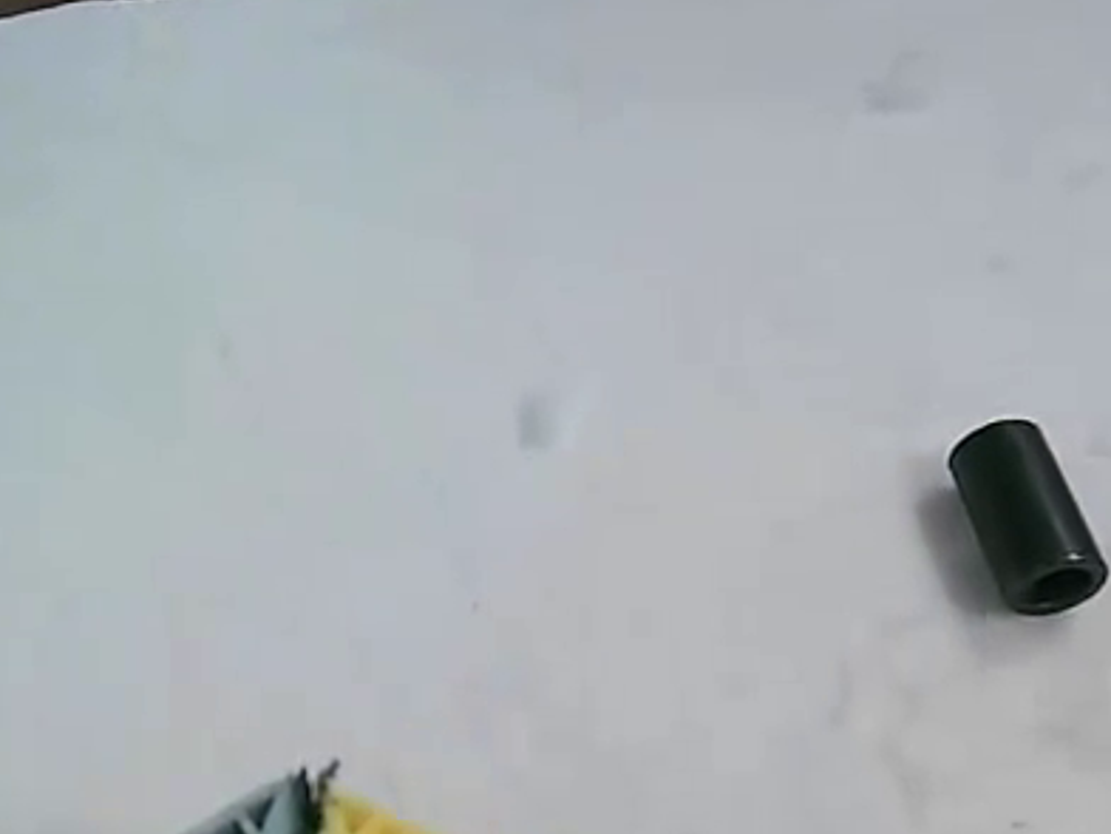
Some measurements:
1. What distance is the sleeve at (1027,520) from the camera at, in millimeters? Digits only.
233
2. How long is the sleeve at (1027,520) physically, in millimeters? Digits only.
38
